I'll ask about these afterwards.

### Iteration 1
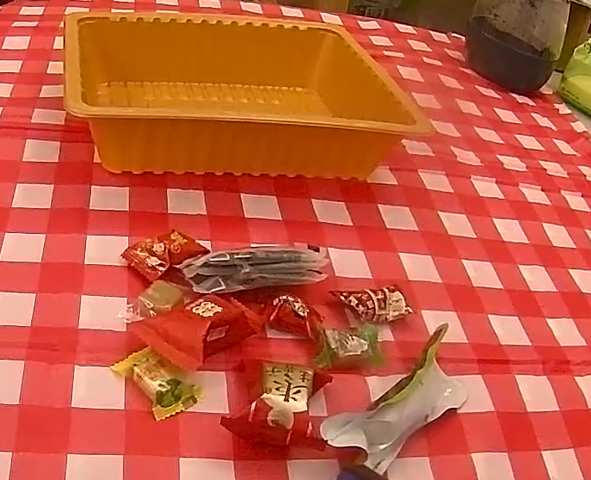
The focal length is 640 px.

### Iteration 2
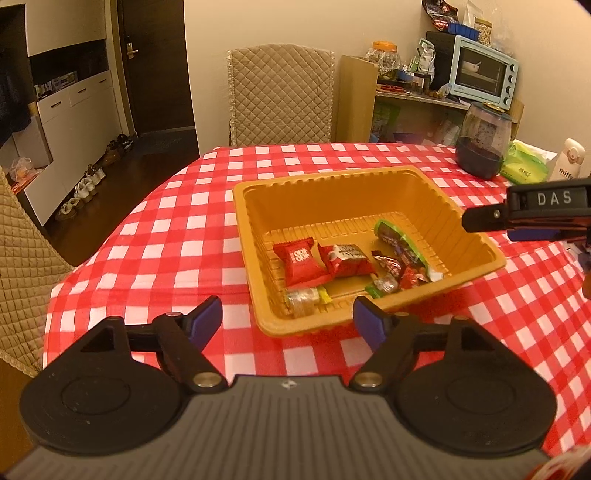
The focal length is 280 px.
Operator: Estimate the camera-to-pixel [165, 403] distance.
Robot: Approx. 0.048 m
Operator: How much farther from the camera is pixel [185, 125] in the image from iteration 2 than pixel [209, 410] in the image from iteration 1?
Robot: 2.427 m
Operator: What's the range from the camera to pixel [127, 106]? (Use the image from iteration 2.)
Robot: Approx. 2.445 m
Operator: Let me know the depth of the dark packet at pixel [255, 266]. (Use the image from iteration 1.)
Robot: Approx. 0.379 m
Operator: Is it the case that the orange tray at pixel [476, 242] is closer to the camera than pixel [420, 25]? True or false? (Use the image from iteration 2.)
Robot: True
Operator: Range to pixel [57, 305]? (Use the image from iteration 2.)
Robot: Approx. 0.261 m
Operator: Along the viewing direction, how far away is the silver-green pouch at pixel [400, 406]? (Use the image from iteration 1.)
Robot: Approx. 0.332 m
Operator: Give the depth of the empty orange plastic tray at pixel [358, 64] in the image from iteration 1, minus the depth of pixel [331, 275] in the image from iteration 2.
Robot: 0.302 m
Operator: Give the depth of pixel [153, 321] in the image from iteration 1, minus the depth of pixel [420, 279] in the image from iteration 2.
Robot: 0.068 m
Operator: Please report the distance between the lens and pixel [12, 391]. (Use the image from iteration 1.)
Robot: Approx. 0.304 m
